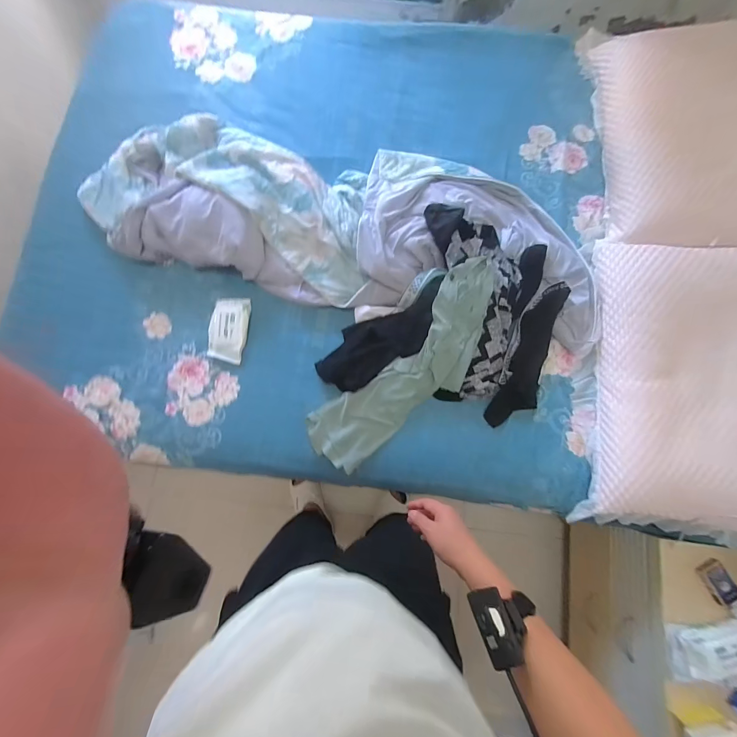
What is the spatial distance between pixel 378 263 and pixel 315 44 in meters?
0.810

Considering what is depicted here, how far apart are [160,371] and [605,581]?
1.386 m

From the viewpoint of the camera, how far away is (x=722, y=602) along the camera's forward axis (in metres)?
0.777

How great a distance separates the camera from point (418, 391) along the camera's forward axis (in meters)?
0.842

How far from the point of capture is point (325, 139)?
3.372 feet

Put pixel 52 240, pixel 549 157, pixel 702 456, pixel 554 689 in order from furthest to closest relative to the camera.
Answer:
1. pixel 549 157
2. pixel 52 240
3. pixel 702 456
4. pixel 554 689

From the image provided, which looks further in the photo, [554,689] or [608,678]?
[608,678]

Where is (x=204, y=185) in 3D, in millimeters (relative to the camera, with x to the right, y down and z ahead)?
(-407, -453, 837)

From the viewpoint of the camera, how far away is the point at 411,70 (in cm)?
105.0

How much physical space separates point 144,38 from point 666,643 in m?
2.153

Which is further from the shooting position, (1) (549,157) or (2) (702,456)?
(1) (549,157)

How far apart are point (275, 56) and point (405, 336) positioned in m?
1.013

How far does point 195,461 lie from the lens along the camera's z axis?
2.783 feet

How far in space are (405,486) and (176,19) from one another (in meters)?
1.555

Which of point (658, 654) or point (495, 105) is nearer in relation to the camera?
point (658, 654)

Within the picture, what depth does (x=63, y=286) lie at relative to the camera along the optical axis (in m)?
0.919

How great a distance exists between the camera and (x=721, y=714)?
0.723 m

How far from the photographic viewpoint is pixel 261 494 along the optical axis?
1018 millimetres

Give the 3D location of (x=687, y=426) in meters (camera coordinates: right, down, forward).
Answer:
(0.724, 0.132, 0.767)

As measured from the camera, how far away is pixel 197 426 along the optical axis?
0.843 meters

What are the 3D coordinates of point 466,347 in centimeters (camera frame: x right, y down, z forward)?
(23.7, -5.0, 82.0)

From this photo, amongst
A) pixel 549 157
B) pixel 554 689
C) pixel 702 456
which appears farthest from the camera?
pixel 549 157

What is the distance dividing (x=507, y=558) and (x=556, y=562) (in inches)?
7.19
